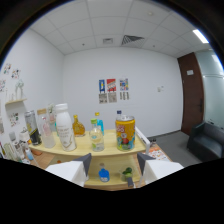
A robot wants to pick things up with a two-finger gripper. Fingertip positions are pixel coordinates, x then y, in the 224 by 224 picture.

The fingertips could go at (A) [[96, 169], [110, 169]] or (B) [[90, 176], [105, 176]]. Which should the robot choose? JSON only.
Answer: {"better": "A", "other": "misses"}

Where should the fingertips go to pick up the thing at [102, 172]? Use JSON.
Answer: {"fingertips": [[98, 171], [109, 169]]}

